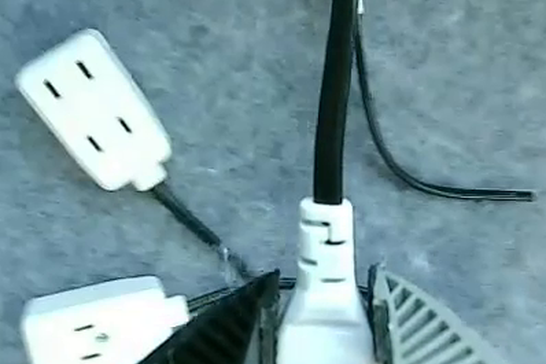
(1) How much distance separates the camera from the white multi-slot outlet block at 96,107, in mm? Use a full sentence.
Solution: Relative to the camera, the white multi-slot outlet block at 96,107 sits at a depth of 206 mm.
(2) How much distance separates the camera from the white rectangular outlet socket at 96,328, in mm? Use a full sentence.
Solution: Relative to the camera, the white rectangular outlet socket at 96,328 sits at a depth of 230 mm.
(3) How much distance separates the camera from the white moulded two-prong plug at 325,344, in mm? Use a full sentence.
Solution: Relative to the camera, the white moulded two-prong plug at 325,344 sits at a depth of 123 mm.
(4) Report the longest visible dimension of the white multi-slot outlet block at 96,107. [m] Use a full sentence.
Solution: From one end to the other, the white multi-slot outlet block at 96,107 is roughly 0.054 m.
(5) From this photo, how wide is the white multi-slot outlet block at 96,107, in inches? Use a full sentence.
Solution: The white multi-slot outlet block at 96,107 has a width of 1.2 in.
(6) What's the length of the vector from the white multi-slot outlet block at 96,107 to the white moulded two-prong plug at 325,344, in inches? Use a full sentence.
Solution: distance from the white multi-slot outlet block at 96,107 to the white moulded two-prong plug at 325,344 is roughly 5.0 in
